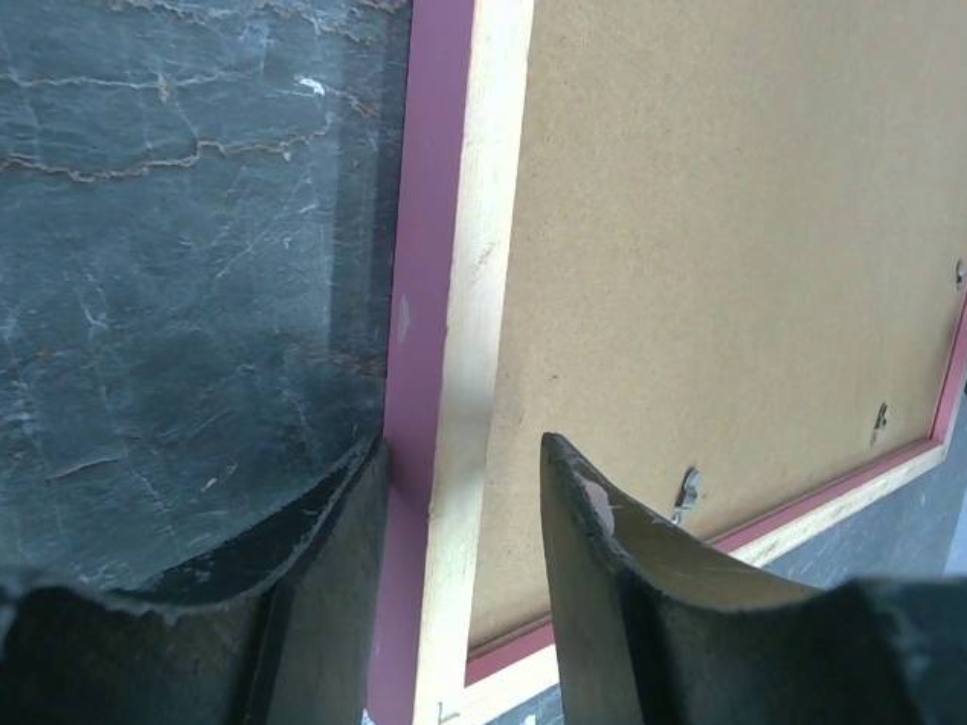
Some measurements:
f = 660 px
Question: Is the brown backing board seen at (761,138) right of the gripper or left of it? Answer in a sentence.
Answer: Relative to the end effector, the brown backing board seen at (761,138) falls on the right.

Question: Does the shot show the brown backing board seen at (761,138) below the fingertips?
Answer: No.

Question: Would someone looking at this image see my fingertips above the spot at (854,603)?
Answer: Yes.

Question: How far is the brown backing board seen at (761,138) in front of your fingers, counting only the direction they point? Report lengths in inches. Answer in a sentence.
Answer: The forward distance from the fingertips along the tool axis to the brown backing board seen at (761,138) is 4.6 in.

